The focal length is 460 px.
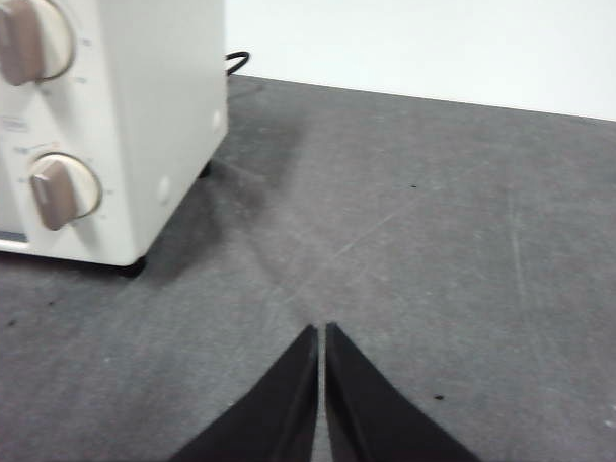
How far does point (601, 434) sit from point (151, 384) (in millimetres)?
235

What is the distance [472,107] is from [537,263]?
1.222 feet

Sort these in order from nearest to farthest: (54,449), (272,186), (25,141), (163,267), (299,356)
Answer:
(299,356)
(54,449)
(25,141)
(163,267)
(272,186)

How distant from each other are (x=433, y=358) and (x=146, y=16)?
9.59 inches

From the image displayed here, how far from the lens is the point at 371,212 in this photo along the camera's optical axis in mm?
396

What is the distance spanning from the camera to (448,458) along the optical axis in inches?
2.58

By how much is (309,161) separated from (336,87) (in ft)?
0.849

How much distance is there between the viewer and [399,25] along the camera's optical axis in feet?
2.044

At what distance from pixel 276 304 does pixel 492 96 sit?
0.527 m

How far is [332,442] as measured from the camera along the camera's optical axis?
0.355ft

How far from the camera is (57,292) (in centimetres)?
28.7

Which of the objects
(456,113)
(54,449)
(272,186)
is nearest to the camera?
(54,449)

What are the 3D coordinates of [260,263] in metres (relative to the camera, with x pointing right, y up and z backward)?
(-0.033, -0.023, -0.326)

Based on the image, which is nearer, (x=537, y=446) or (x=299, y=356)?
(x=299, y=356)

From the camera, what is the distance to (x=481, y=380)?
25.7 centimetres

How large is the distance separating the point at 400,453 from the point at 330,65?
657 mm

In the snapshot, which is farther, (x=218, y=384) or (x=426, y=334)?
(x=426, y=334)

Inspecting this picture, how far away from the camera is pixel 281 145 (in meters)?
0.494

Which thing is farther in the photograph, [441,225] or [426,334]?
[441,225]

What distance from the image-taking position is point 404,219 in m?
0.391

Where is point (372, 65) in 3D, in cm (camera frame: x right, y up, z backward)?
(9.3, 23.9, -65.7)

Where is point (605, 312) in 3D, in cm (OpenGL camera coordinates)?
(20.6, -5.7, -31.3)

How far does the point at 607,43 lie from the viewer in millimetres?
599
